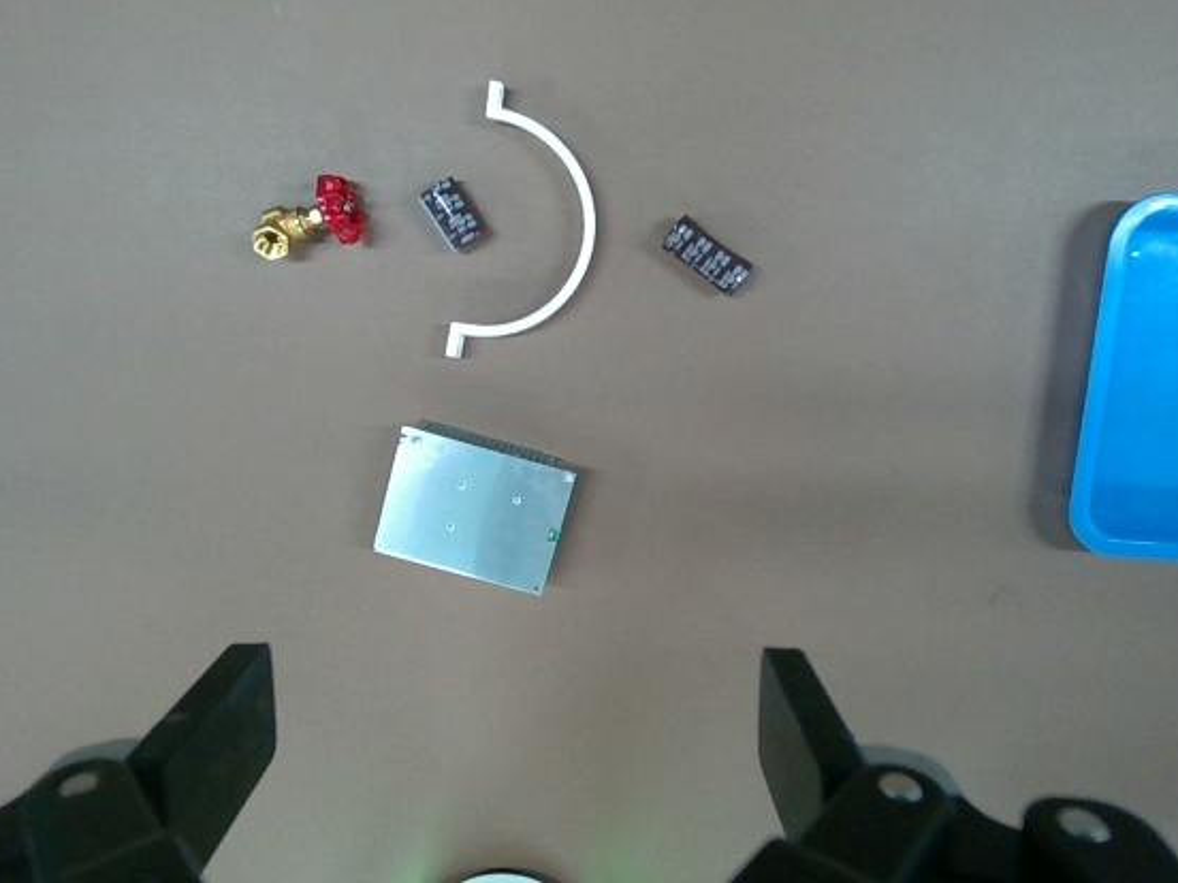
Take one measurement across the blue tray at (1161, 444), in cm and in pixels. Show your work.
True size ≈ 26.2 cm
Edge pixels: (1156, 197), (1156, 557)
Size in the image = 557 - 197 = 360 px
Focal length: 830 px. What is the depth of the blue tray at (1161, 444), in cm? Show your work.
Distance = focal length * true size / size in the image = 830 * 26.2 / 360 = 60.4 cm
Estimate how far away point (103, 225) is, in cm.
61.6
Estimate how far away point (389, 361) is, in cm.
62.7
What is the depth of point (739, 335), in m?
0.620
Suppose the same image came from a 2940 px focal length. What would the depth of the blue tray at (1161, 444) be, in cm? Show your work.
Distance = focal length * true size / size in the image = 2940 * 26.2 / 360 = 214.0 cm
